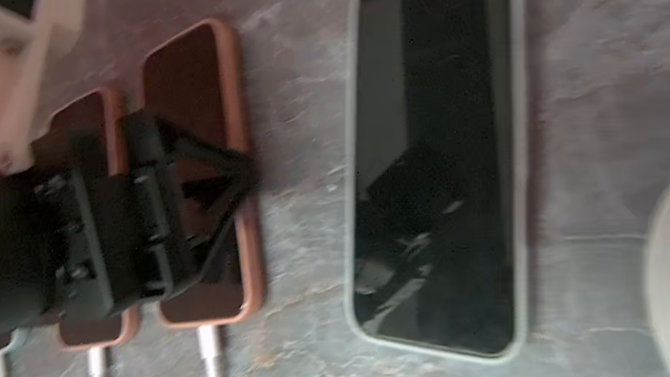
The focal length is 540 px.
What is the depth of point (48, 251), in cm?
20.3
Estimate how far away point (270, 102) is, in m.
0.282
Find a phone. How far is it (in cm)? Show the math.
Pixel: (436, 18)
Opposite edges: (348, 153), (526, 153)
Apparent size = 526 - 348 = 178 px
Physical size ~ 7.5 cm
Depth = focal length * physical size / apparent size = 540 * 7.5 / 178 = 22.8 cm
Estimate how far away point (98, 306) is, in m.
0.195
